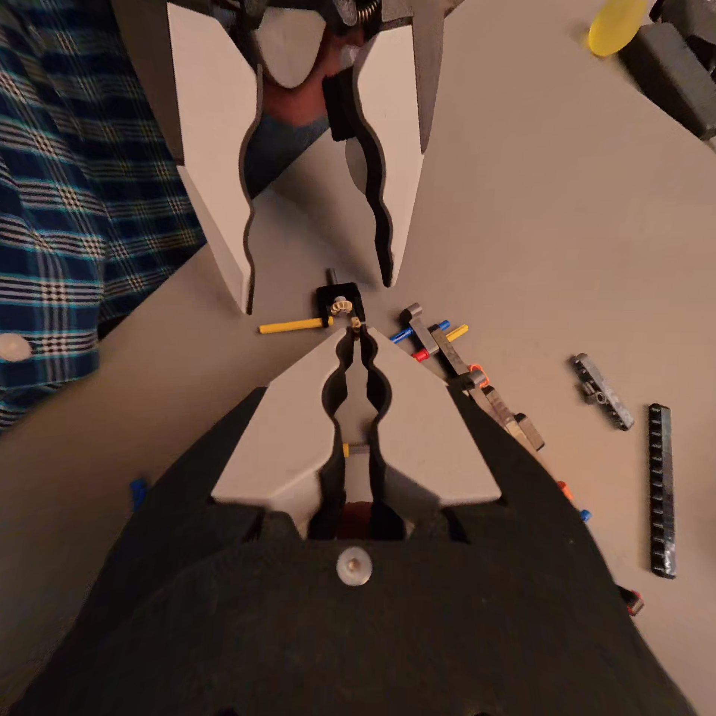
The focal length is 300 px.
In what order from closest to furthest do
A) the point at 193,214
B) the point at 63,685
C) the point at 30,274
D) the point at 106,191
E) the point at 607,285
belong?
the point at 63,685 < the point at 30,274 < the point at 106,191 < the point at 193,214 < the point at 607,285

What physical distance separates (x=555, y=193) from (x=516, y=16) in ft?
0.610

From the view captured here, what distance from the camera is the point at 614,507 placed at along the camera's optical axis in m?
0.183

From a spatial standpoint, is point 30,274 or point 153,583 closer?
point 153,583

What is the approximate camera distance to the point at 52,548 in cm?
12.6

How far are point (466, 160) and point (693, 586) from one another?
12.29 inches

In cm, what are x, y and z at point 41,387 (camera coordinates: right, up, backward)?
(-12.6, -1.2, -11.9)

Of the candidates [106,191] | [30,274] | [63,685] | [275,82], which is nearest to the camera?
[63,685]

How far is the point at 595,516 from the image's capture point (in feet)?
0.589

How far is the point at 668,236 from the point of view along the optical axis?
0.246 metres

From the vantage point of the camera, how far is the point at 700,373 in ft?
0.725

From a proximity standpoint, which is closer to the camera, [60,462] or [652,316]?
[60,462]

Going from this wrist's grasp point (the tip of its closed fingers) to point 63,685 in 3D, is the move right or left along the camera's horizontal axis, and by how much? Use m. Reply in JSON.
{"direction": "left", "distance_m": 0.040}

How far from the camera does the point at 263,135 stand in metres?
0.210

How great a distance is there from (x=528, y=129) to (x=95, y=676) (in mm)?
348

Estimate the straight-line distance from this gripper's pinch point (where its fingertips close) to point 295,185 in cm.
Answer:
10.8

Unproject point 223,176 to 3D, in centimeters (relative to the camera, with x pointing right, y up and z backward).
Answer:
(-5.0, 6.7, -11.2)

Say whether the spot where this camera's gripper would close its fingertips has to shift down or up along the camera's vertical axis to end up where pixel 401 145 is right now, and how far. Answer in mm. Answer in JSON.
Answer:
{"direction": "up", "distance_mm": 76}

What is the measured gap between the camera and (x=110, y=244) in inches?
6.78

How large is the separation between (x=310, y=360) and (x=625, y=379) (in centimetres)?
22.5

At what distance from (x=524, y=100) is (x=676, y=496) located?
0.315 meters

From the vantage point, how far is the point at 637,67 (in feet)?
1.002

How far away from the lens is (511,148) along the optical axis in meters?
0.234

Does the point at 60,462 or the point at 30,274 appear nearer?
the point at 30,274

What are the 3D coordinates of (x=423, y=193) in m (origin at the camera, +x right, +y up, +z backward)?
(0.045, 0.114, -0.208)

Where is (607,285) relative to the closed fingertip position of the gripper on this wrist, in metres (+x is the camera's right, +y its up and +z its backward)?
(0.184, 0.039, -0.070)

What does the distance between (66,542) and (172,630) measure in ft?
0.445
